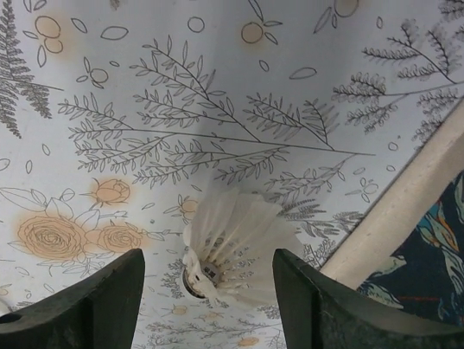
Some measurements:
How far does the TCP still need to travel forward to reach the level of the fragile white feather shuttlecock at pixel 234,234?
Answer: About 1.5 in, forward only.
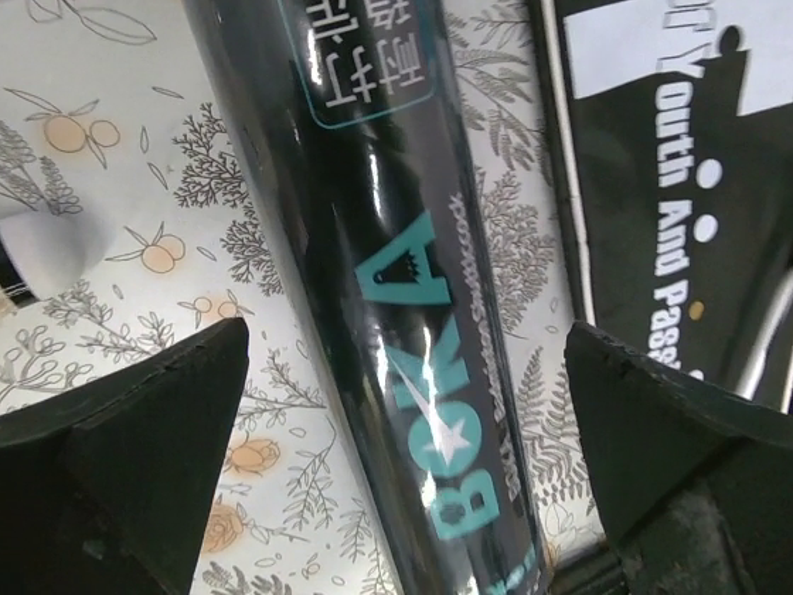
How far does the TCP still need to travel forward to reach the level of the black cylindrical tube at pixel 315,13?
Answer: About 1.4 in, forward only.
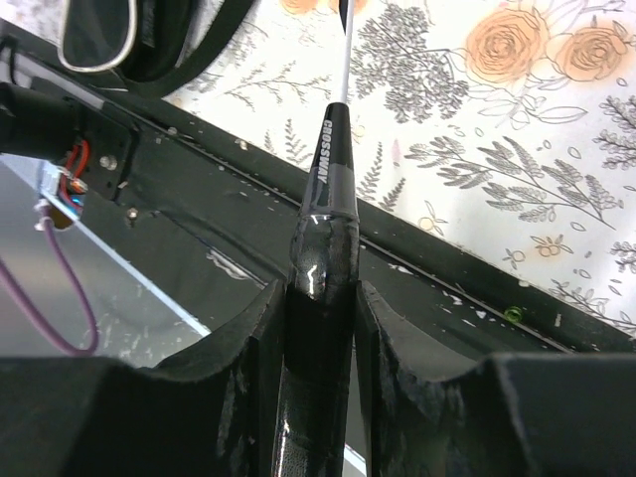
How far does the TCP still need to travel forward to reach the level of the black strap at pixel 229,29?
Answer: About 9.4 in, forward only.
